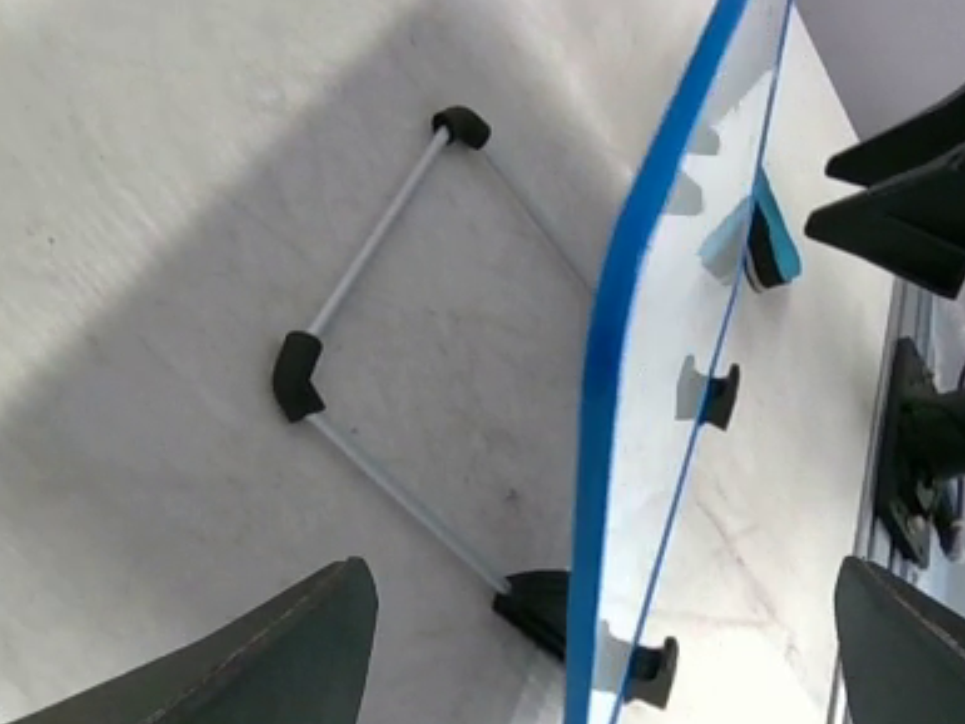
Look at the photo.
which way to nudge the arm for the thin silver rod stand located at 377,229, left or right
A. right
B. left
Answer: B
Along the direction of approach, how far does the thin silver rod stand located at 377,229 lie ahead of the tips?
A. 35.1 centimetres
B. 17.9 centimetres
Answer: B
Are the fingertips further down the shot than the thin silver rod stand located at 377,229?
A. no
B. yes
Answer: B
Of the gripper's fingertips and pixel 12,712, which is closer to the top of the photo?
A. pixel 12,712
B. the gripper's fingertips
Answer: B
